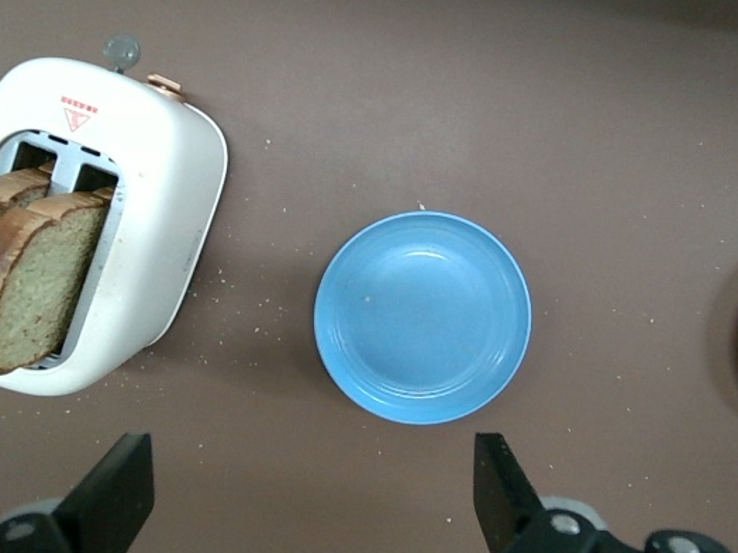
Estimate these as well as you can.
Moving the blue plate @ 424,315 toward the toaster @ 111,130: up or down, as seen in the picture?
up
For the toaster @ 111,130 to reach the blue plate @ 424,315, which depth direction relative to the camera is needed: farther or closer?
farther
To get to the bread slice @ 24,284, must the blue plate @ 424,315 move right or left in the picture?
left
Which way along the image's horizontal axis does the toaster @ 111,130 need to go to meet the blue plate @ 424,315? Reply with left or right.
right
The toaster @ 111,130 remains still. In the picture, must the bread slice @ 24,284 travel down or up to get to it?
up
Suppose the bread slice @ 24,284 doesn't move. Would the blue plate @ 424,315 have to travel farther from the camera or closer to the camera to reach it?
closer
